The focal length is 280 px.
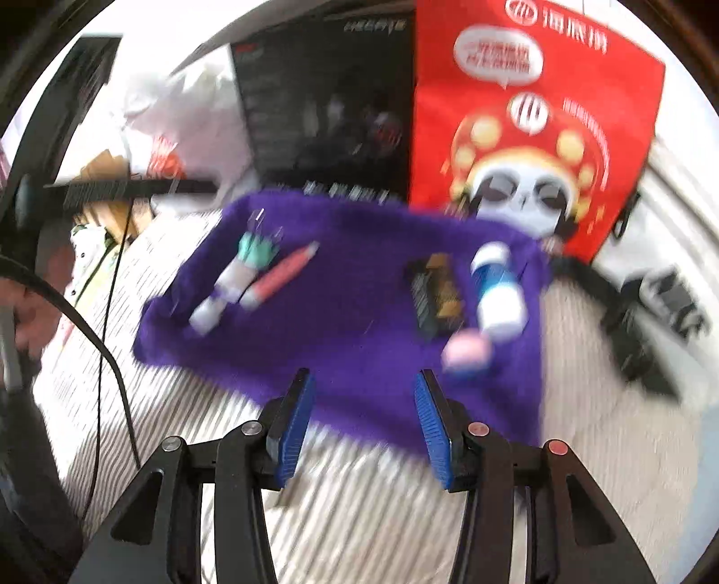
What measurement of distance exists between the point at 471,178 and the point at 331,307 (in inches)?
6.96

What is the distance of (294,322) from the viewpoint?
0.228 metres

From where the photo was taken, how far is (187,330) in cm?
22.6

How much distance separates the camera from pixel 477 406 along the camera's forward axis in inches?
7.02

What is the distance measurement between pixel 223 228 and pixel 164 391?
183mm

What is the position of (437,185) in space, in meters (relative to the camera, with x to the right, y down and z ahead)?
(0.071, -0.119, 0.250)

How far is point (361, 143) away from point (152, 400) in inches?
13.07

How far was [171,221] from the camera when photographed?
0.357 meters

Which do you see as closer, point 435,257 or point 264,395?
point 264,395

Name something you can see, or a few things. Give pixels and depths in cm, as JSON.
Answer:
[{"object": "purple towel", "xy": [359, 314], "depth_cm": 23.0}]

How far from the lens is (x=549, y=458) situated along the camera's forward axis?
58mm

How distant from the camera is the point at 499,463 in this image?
0.199 feet

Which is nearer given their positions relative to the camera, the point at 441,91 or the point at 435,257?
the point at 441,91

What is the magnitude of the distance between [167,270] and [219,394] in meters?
0.204

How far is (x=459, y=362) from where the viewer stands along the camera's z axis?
18.3cm

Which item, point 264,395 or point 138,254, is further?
point 138,254

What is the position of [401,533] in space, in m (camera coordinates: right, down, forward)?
(0.023, 0.148, 0.134)

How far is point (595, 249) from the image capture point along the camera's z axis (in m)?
0.224
